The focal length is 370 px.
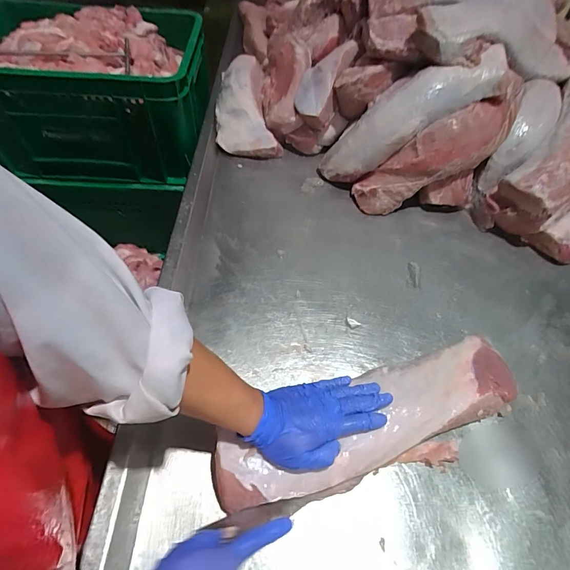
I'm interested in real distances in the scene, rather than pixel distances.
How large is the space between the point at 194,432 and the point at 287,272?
12.45 inches

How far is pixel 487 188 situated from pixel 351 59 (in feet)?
1.401

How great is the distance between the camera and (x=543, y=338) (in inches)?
24.90

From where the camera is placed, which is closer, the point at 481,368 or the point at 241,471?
the point at 241,471

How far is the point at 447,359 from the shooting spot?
0.538 metres

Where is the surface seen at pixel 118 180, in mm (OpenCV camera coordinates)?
(-409, -258, 903)

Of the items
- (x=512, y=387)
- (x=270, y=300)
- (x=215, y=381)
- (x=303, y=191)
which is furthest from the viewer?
(x=303, y=191)

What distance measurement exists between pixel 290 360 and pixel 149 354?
0.289m

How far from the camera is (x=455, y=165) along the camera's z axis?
2.436ft

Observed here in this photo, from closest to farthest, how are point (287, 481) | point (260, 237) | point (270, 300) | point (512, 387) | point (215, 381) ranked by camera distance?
point (215, 381) < point (287, 481) < point (512, 387) < point (270, 300) < point (260, 237)

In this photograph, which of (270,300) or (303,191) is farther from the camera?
(303,191)

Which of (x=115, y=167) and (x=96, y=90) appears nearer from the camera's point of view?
(x=96, y=90)

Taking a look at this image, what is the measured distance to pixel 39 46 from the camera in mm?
782

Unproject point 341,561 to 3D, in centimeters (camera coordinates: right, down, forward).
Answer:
(6.7, 32.5, 43.2)

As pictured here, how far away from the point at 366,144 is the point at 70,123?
0.639 meters

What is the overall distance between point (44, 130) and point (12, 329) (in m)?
0.752

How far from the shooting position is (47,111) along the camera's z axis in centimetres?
77.4

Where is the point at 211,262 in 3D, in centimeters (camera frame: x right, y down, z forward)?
(-13.8, -4.2, 69.4)

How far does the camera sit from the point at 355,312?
64.1cm

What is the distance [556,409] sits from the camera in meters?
0.557

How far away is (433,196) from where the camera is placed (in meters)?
0.797

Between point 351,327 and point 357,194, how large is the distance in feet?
1.120

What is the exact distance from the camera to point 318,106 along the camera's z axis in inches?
31.33
